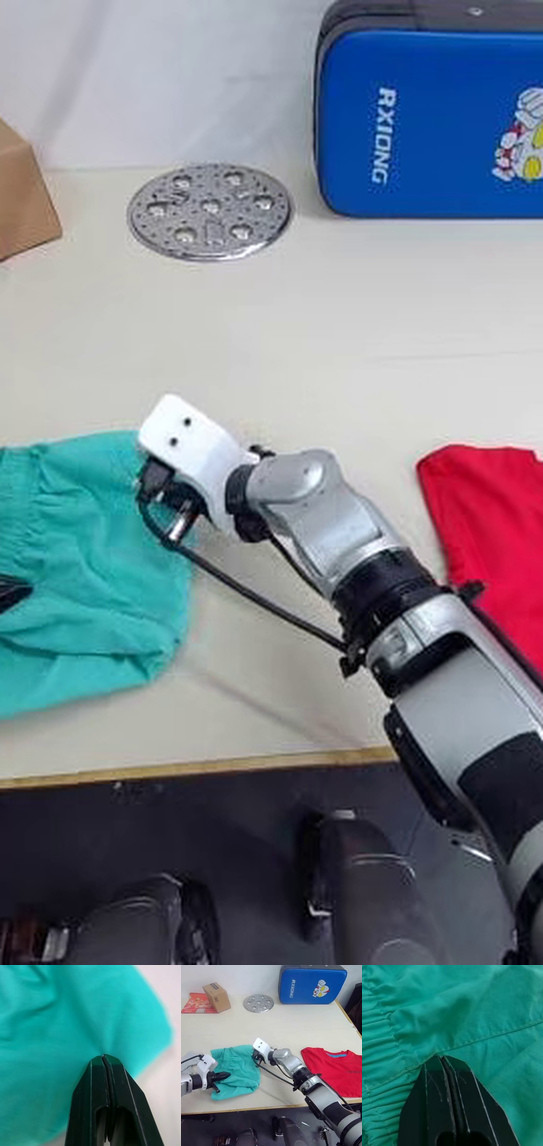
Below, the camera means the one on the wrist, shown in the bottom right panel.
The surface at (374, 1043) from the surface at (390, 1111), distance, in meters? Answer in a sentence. In the real scene, the surface at (374, 1043) and the surface at (390, 1111) are separated by 0.027 m, point to point.
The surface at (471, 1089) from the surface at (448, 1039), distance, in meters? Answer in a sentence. In the real scene, the surface at (471, 1089) and the surface at (448, 1039) are separated by 0.037 m, point to point.
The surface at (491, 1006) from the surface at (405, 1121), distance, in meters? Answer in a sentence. In the real scene, the surface at (491, 1006) and the surface at (405, 1121) are separated by 0.074 m, point to point.
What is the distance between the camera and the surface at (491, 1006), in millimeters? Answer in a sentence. The surface at (491, 1006) is at a depth of 113 mm.
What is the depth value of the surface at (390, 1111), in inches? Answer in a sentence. The surface at (390, 1111) appears at a camera distance of 3.1 in.
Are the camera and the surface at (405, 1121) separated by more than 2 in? yes
